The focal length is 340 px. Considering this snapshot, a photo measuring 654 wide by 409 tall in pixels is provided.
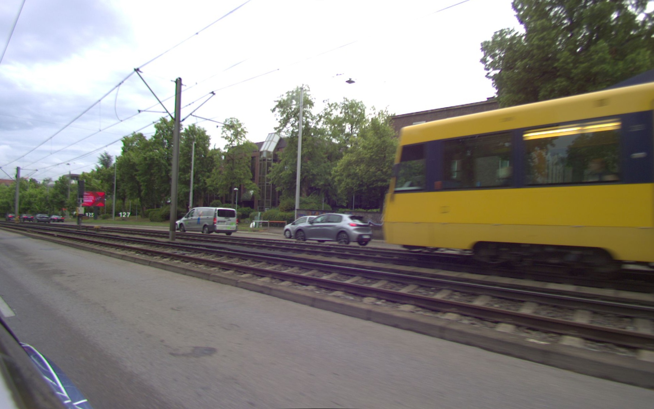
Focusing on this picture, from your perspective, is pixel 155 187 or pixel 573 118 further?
pixel 155 187

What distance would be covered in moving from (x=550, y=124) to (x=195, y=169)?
45088 mm

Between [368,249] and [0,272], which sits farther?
[368,249]

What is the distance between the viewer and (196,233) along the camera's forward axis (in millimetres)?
22926

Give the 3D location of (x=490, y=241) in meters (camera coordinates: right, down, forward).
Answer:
(3.55, 0.77, 7.16)

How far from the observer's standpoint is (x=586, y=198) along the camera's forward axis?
6138mm

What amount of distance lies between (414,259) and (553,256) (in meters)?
4.19

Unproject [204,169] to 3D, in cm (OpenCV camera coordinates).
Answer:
(-1638, -453, 4746)

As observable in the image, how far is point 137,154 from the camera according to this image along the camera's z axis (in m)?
52.0

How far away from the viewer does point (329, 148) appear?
41.5 meters

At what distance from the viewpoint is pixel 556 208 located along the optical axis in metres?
6.43

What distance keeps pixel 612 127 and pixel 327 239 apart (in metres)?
10.4

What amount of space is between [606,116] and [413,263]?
489 cm

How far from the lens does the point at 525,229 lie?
6735 mm

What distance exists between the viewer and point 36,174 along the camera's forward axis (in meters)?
46.1

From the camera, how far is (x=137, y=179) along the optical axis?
169 ft

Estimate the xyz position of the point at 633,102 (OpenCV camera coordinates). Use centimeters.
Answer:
(532, -168, 580)

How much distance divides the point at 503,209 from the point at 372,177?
605 inches

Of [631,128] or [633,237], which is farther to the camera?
[631,128]

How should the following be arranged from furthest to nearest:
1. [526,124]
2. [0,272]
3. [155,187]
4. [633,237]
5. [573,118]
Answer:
[155,187] → [0,272] → [526,124] → [573,118] → [633,237]

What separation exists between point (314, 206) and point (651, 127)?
26804mm

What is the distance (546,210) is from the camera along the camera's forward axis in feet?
21.4

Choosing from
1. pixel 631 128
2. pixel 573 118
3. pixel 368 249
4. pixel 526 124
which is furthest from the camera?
pixel 368 249
